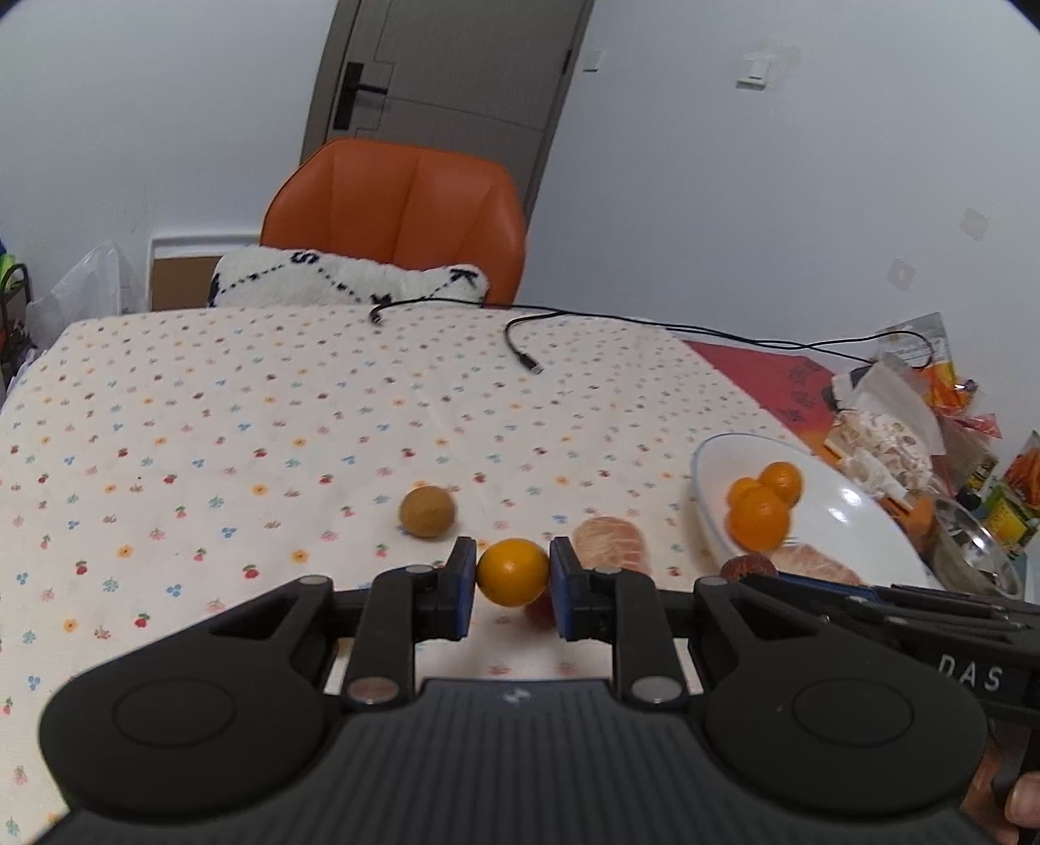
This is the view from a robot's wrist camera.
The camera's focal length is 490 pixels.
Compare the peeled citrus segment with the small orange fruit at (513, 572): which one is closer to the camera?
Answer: The small orange fruit.
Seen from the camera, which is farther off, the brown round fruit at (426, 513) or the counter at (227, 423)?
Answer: The counter.
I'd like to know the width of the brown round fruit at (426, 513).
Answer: 28 mm.
